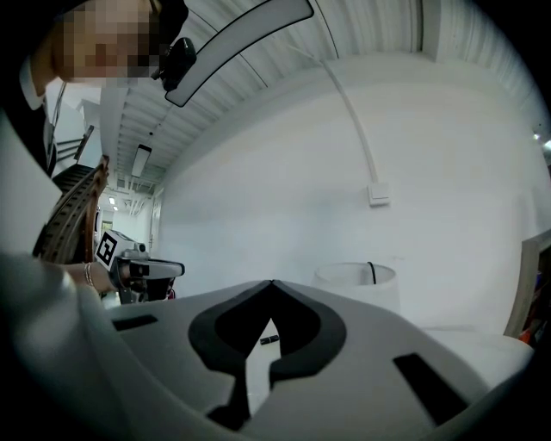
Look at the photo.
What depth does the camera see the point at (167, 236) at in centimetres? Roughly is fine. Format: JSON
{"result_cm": 169}
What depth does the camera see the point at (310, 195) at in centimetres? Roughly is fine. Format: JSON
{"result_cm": 64}
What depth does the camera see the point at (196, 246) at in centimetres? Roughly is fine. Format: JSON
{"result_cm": 114}
